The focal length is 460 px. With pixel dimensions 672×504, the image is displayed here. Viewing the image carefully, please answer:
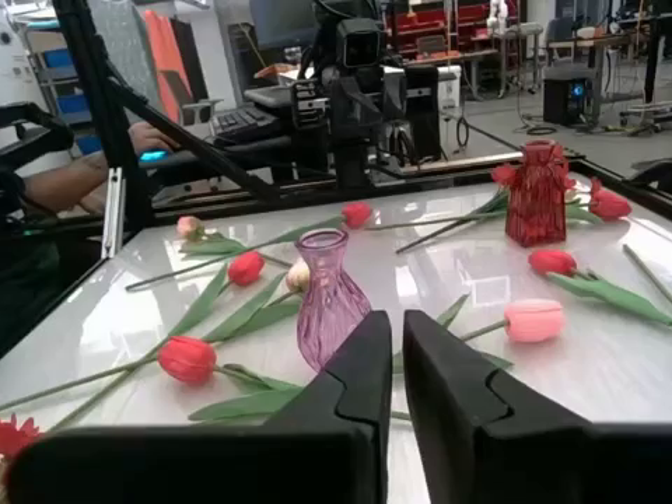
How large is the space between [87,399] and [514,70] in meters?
5.426

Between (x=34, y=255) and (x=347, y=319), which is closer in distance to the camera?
(x=347, y=319)

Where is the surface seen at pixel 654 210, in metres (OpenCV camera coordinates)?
(0.395, -0.051, 0.541)

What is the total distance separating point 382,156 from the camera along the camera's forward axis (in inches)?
31.72

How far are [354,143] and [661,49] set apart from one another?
5168mm

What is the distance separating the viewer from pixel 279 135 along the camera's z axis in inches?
43.51

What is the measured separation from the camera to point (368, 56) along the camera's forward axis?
21.70 inches

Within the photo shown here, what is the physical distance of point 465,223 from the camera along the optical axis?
0.584 meters

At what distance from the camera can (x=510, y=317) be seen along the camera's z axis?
34.4cm

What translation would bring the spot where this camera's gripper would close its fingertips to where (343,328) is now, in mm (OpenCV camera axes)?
(-9, 35, 212)

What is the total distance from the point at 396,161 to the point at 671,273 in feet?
1.621

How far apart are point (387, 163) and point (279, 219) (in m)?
0.234

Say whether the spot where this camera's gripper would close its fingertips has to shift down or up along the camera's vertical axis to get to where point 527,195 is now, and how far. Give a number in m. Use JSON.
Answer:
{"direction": "up", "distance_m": 0.082}

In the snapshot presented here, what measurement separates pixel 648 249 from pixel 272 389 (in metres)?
0.401

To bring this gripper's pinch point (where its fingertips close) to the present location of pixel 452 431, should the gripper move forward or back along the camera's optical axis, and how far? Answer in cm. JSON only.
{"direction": "back", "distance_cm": 4.4}

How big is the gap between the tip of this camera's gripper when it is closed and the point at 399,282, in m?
0.366

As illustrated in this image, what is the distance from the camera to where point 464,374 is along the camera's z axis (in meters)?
0.071

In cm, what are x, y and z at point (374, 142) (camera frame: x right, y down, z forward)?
(6.2, -17.5, 72.2)

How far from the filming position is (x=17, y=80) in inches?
148.92

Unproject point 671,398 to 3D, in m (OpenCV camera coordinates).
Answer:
(0.215, 0.094, 0.279)

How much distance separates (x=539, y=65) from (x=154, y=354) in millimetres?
5420

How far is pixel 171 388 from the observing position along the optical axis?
14.57 inches

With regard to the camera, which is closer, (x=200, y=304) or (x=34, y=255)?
(x=200, y=304)

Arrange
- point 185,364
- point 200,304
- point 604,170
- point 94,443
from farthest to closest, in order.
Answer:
point 604,170 > point 200,304 > point 185,364 > point 94,443

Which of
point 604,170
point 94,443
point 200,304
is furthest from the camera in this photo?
point 604,170

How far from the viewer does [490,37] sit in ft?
15.477
